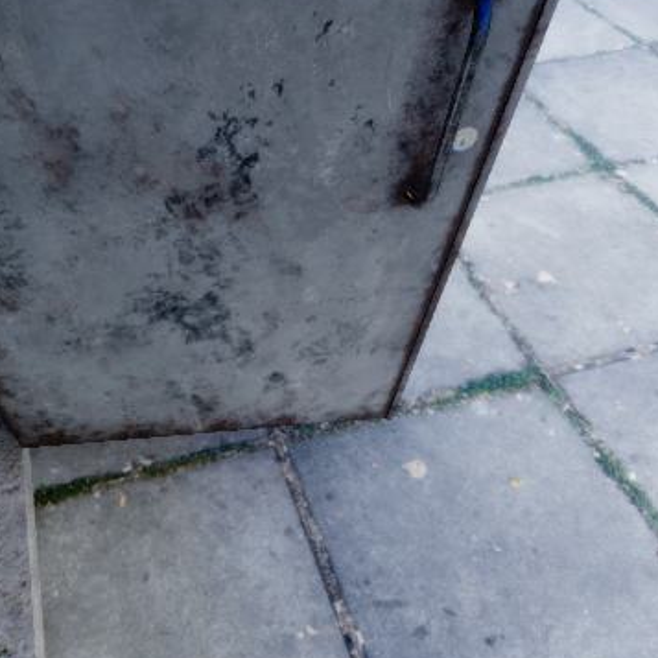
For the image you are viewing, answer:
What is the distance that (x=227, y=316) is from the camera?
1.42m

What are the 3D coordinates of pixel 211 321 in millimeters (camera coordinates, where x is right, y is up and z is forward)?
(-295, 16, 1419)

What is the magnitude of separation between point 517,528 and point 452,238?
0.97 meters

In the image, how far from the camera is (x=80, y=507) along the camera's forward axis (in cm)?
168

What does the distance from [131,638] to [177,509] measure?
1.25 feet

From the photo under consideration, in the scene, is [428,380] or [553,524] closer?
[553,524]

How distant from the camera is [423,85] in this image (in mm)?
1081

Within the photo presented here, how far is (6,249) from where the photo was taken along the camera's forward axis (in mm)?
1123

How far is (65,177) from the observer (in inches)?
40.8

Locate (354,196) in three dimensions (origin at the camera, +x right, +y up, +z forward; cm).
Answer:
(4, 26, 123)

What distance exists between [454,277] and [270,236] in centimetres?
143

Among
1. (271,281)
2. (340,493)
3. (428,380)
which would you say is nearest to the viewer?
(271,281)

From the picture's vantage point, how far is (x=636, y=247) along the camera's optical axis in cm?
280

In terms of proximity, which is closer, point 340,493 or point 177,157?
point 177,157

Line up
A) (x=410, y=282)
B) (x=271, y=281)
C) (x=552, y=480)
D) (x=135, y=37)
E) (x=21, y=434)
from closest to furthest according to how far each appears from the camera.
(x=135, y=37) → (x=271, y=281) → (x=410, y=282) → (x=21, y=434) → (x=552, y=480)

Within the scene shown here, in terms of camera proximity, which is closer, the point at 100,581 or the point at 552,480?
the point at 100,581

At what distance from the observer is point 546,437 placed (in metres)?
2.09

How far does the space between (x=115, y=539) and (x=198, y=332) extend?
72 centimetres

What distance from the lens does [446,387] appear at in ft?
7.14

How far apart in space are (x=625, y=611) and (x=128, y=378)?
150cm

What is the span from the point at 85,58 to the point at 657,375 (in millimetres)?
2176

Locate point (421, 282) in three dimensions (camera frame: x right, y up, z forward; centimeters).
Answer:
(20, 11, 147)

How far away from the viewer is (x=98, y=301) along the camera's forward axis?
4.22ft
